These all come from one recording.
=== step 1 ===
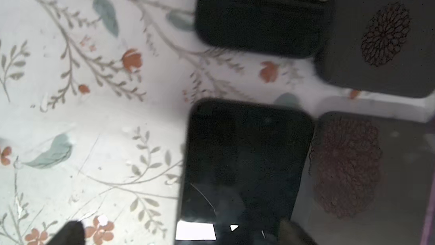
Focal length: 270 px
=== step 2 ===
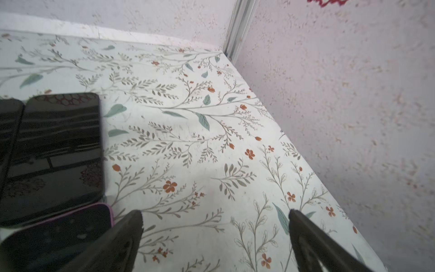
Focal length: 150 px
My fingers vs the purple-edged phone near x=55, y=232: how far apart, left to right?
Left 129 mm.

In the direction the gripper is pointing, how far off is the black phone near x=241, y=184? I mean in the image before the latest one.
About 51 mm.

